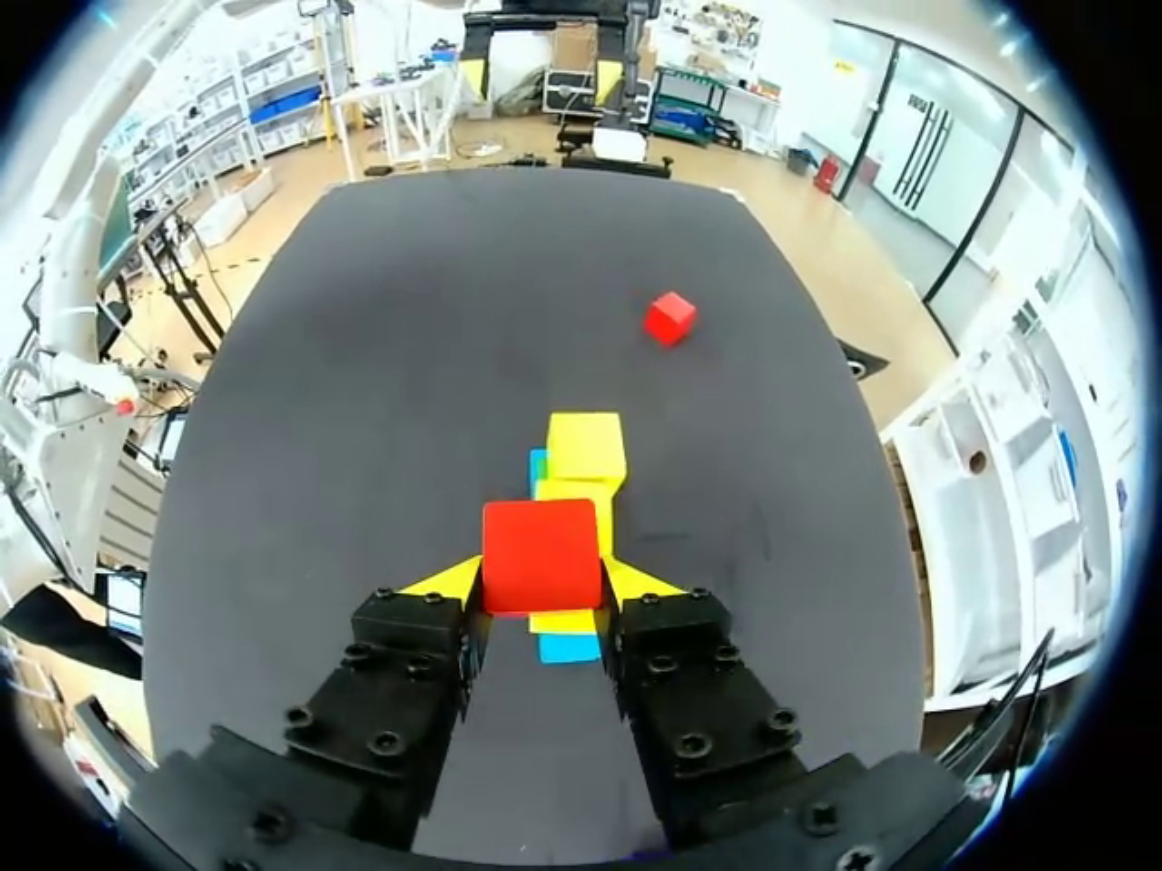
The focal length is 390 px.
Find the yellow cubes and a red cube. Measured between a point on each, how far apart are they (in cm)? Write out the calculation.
Yellow cubes: at (585, 449), depth ≈ 15.6 cm
Red cube: at (541, 554), depth ≈ 10.0 cm
Offset across the image ≈ 3.0 cm
Depth offset = 15.6 - 10.0 = 5.6 cm
Distance = sqrt(offset across the image^2 + depth offset^2) = sqrt(3.0^2 + 5.6^2) = 6.4 cm
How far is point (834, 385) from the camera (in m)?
0.300
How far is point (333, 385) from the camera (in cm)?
26.8
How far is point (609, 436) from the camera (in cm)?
16.0
